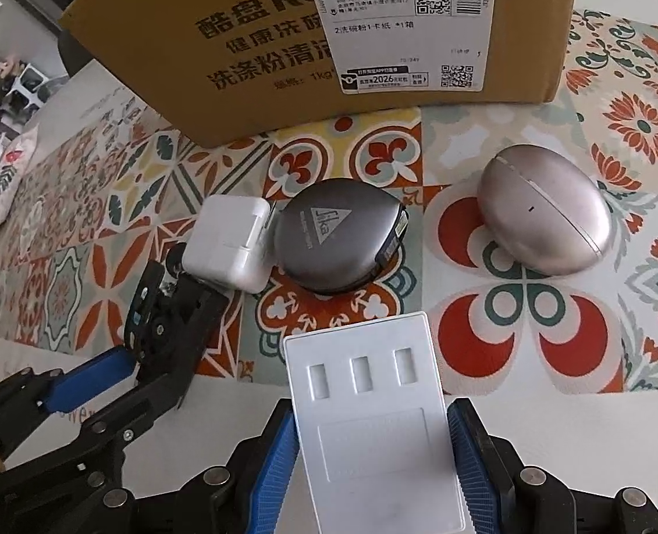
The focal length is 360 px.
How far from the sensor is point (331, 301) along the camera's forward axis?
0.549ft

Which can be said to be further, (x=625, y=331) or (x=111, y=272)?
(x=111, y=272)

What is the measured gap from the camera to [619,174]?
0.14m

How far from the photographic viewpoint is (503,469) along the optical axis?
0.07 metres

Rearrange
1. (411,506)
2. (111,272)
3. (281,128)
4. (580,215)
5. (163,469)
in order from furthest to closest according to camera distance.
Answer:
(111,272) > (281,128) > (163,469) > (580,215) > (411,506)

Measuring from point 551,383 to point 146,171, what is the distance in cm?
31.3

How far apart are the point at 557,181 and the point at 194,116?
202 millimetres

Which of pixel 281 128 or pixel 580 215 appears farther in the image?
pixel 281 128

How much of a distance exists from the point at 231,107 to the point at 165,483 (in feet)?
0.73

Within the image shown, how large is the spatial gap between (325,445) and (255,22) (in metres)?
0.17

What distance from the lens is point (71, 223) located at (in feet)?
0.99

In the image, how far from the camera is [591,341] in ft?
0.39

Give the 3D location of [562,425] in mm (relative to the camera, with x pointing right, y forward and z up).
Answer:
(94, 113, -62)

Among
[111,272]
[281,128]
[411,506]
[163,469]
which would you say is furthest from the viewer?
[111,272]

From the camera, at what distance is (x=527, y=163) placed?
0.13 m

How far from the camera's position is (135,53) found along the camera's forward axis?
0.470 feet

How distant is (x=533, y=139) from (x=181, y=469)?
10.42 inches

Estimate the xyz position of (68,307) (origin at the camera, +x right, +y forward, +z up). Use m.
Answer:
(-0.236, 0.259, -0.025)

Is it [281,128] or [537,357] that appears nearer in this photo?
[537,357]

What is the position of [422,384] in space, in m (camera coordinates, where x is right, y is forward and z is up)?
(0.028, 0.103, -0.036)

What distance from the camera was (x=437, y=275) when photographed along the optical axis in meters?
0.15

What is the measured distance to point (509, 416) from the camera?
0.12 meters

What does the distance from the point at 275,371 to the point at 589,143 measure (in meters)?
0.20
